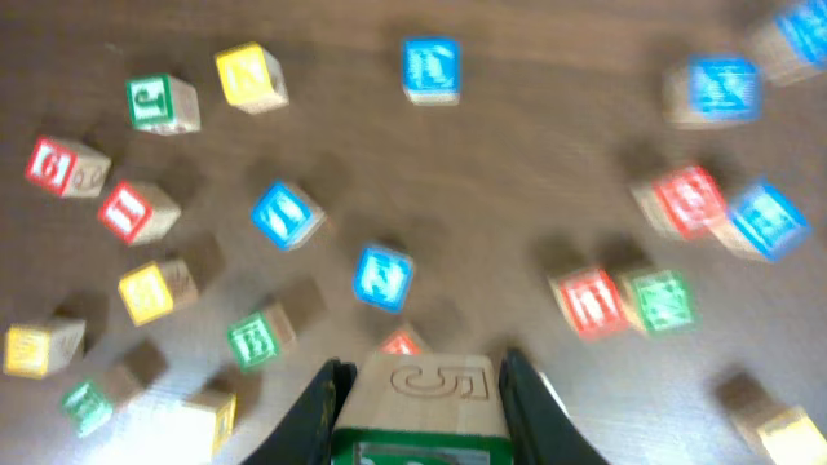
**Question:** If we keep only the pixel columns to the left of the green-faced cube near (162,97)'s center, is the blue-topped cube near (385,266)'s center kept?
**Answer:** no

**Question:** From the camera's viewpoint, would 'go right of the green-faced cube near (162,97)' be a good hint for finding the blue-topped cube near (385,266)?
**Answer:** yes

